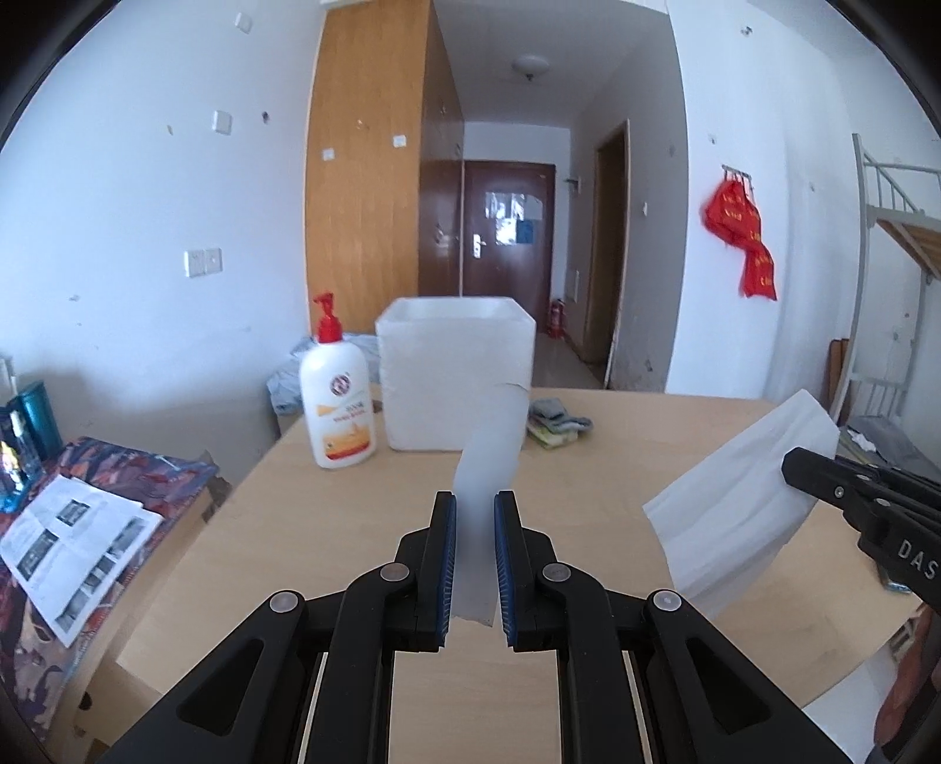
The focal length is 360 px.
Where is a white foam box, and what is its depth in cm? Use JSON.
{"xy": [442, 348], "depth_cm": 37.5}
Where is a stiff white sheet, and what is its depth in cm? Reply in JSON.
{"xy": [723, 520], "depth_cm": 13.3}
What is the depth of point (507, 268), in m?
3.819
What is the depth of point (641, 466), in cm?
40.5
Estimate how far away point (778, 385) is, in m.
1.583
